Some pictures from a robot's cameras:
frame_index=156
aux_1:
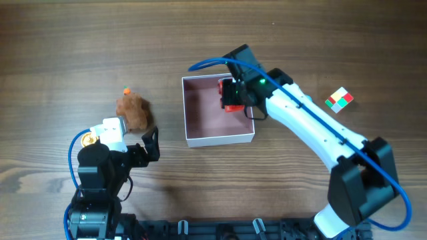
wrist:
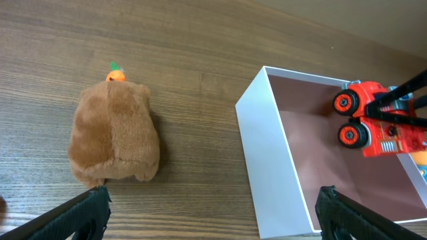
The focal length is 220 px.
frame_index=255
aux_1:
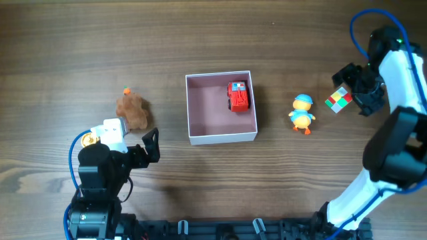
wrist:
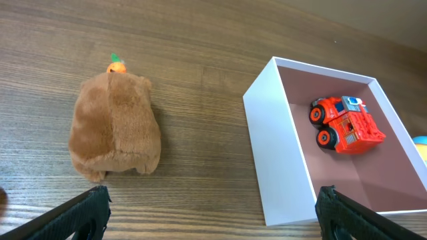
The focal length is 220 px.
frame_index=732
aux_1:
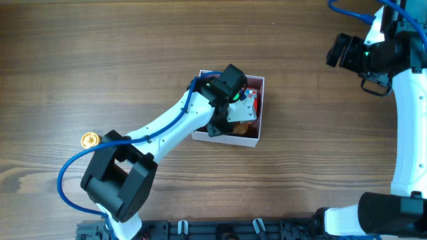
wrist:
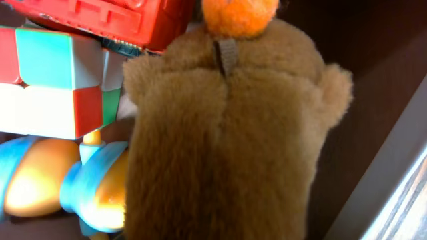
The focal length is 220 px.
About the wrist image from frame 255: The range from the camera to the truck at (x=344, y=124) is 31.1 cm.
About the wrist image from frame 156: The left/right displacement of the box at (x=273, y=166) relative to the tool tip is 6.6 cm right.
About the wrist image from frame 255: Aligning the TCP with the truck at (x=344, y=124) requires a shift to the right.
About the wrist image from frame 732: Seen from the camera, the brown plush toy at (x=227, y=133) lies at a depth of 5.5 cm.
